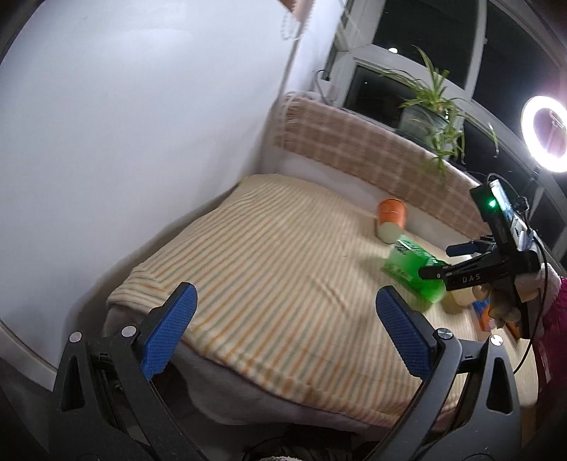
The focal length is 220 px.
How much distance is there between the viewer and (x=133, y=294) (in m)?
0.17

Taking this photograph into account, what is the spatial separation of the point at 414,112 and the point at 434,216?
11.54 inches

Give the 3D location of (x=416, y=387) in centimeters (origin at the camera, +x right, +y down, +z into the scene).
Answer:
(15.1, 18.4, 15.9)

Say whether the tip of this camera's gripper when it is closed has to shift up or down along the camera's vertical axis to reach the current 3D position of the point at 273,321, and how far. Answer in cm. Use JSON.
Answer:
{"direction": "down", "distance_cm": 6.3}

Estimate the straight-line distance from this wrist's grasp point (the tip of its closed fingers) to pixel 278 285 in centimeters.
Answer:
12.0

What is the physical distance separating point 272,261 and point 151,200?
0.617 ft

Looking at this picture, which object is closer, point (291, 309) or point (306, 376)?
point (306, 376)

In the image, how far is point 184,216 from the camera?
0.35 metres

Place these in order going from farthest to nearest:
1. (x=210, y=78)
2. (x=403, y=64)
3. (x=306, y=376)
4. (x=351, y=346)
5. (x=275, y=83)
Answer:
(x=403, y=64) → (x=275, y=83) → (x=210, y=78) → (x=351, y=346) → (x=306, y=376)

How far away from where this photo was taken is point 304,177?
1.766 feet

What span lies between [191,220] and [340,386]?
34.9 cm

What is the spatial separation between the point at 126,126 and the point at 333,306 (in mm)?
314

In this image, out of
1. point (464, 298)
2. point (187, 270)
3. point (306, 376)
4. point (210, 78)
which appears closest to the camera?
point (306, 376)

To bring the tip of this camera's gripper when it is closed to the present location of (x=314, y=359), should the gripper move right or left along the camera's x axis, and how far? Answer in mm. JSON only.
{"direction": "right", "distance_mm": 30}

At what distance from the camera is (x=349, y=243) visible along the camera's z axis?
14.17 inches

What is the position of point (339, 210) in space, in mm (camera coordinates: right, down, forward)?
(118, -30, 452)

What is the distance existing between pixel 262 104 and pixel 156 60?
29.1 centimetres

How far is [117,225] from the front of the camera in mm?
217

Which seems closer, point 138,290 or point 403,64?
point 138,290

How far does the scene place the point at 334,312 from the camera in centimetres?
23.3

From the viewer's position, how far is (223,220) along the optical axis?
0.31 meters

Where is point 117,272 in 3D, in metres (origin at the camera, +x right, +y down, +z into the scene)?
(-0.232, 0.066, 0.235)

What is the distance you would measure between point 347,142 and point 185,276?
42.7 cm

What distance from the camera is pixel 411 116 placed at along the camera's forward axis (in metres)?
0.48

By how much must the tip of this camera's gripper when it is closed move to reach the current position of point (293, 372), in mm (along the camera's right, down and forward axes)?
(10, 98, 33)

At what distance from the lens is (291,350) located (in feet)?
0.60

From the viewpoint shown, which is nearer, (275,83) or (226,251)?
(226,251)
